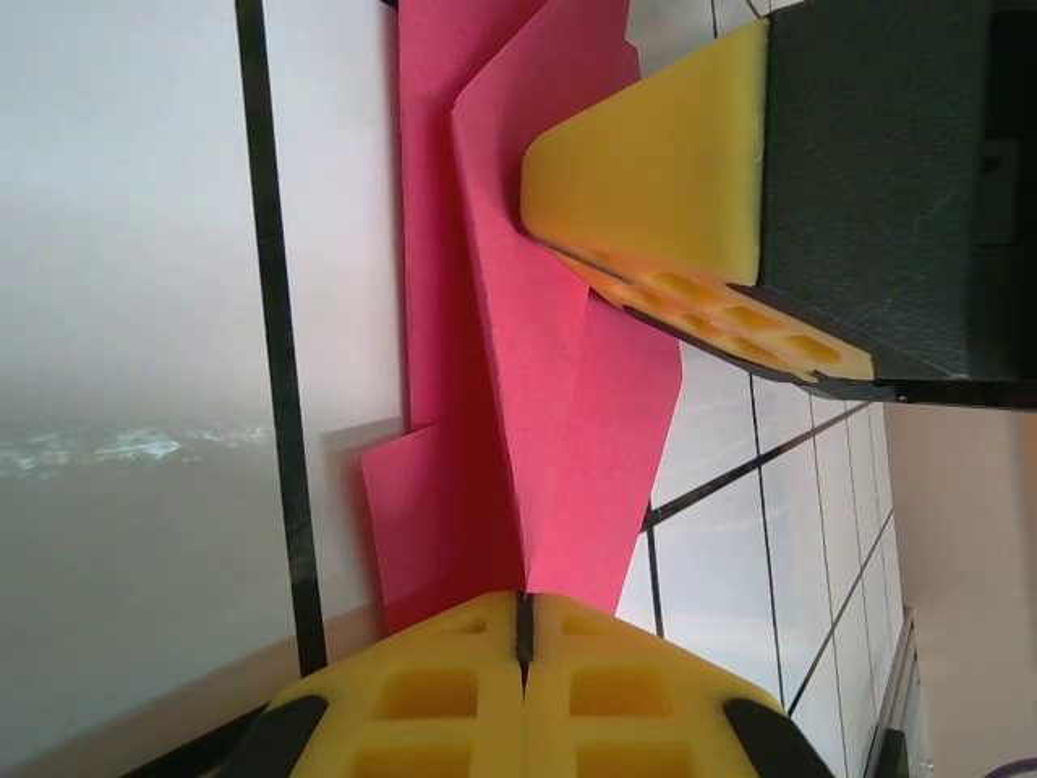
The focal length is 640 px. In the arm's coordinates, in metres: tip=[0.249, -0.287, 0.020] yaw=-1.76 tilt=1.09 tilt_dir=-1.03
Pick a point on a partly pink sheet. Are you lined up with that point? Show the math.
Partly pink sheet: at (516, 487)
Going straight down, the gripper lands at: (454, 616)
Offset right in the picture ≈ 0.002 m
Offset up in the picture ≈ 0.021 m
Picture right, in the arm's axes = (cos(yaw), sin(yaw)) = (cos(-1.76), sin(-1.76)) = (-0.188, -0.982)
Picture up, in the arm's axes = (-sin(yaw), cos(yaw)) = (0.982, -0.188)
Move = offset right × picture right + offset up × picture up = 0.002 × (-0.188, -0.982) + 0.021 × (0.982, -0.188) = (0.020, -0.006) m
Goal = tip + move = (0.249, -0.287) + (0.020, -0.006) = (0.269, -0.293) m
Distance to move = √(0.020² + (-0.006)²) = 0.021 m
Lined up (within 0.02 m)? 0.021 ≥ 0.02, so no
